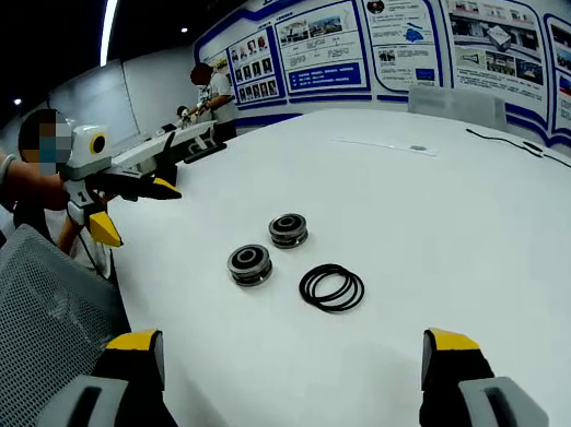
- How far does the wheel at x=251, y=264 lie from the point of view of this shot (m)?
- 0.21 m
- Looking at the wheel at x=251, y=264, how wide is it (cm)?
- 4 cm
